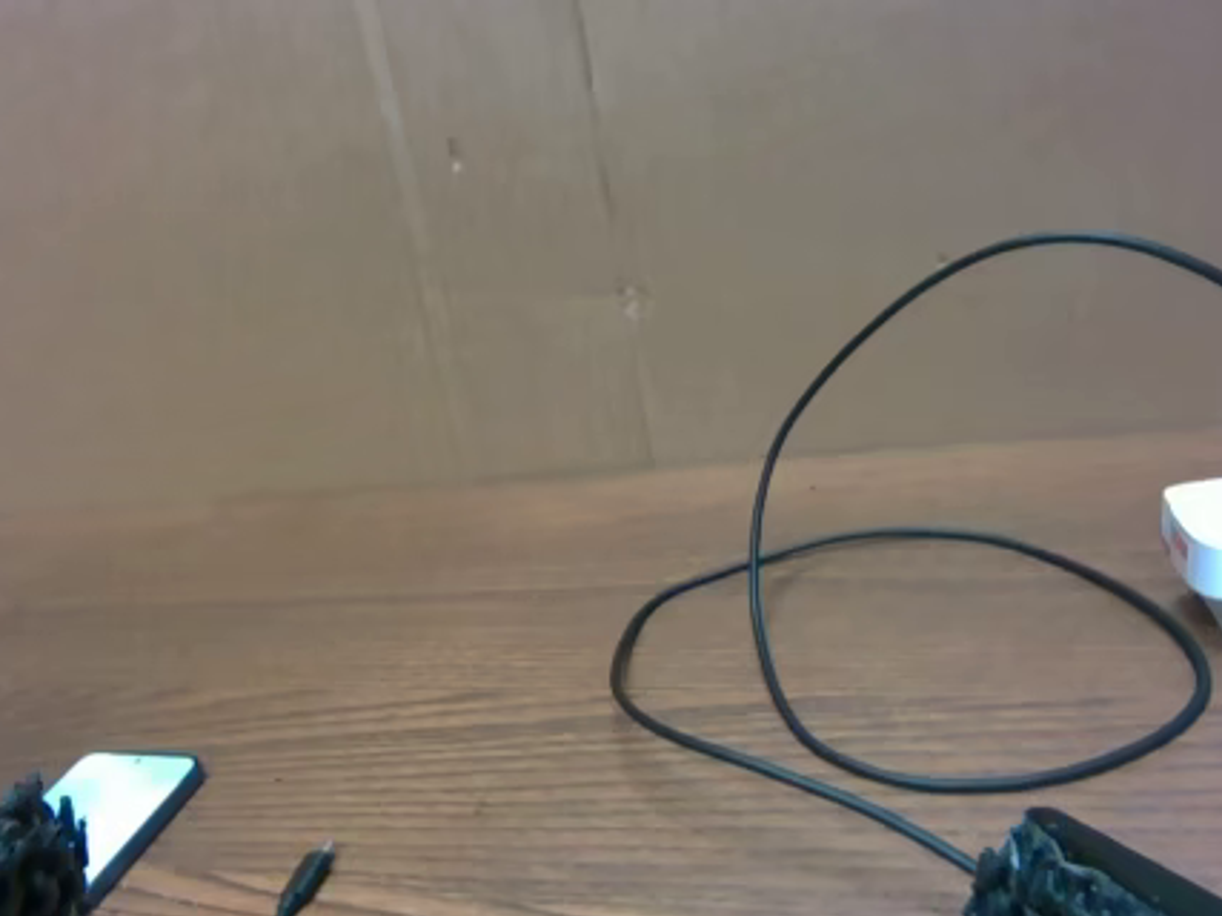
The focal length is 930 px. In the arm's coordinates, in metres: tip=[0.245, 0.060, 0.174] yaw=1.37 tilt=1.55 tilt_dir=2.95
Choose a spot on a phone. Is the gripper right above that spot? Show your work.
Phone: at (127, 788)
Going straight down, the gripper lands: below the picture
Gap right in the picture ≈ -0.242 m
Gap up in the picture ≈ 0.258 m
Picture right, in the arm's axes = (cos(yaw), sin(yaw)) = (cos(1.37), sin(1.37)) = (0.199, 0.980)
Picture up, in the arm's axes = (-sin(yaw), cos(yaw)) = (-0.980, 0.199)
Move = gap right · picture right + gap up · picture up = -0.242 · (0.199, 0.980) + 0.258 · (-0.980, 0.199) = (-0.301, -0.186) m
New position = tip + move = (0.245, 0.060) + (-0.301, -0.186) = (-0.056, -0.126) m
Length of the move = √((-0.301)² + (-0.186)²) = 0.354 m
Lined up (within 0.02 m)? 0.354 ≥ 0.02, so no
